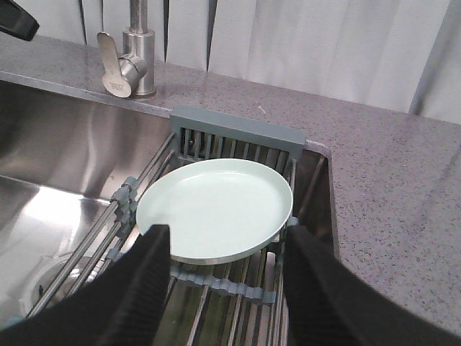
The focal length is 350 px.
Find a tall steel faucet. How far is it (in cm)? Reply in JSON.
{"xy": [133, 54], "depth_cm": 50.0}
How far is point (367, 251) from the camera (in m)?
0.34
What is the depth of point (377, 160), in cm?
48.1
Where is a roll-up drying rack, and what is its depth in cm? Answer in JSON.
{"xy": [230, 285], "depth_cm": 37.0}
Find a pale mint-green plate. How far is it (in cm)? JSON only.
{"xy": [217, 206], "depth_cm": 44.0}
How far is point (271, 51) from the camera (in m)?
0.63
